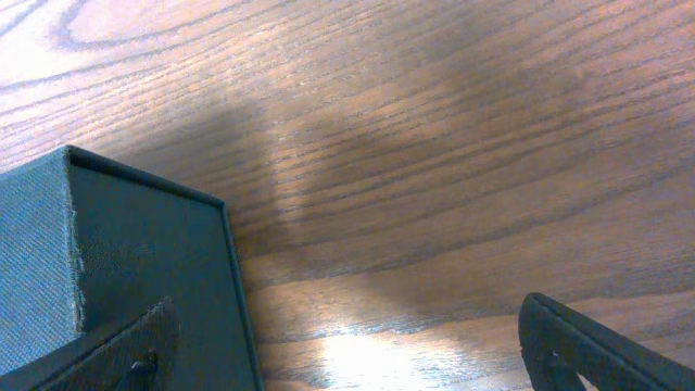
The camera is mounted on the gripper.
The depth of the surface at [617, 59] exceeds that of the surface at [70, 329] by 6.1 cm.
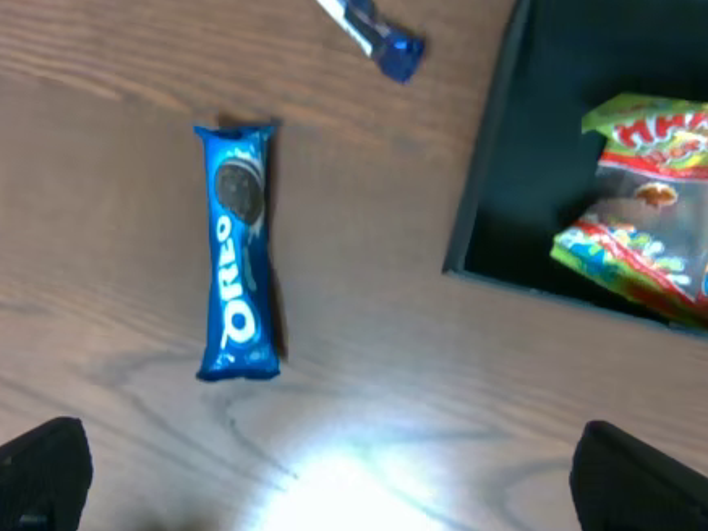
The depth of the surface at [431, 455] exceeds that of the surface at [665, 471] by 30.2 cm.
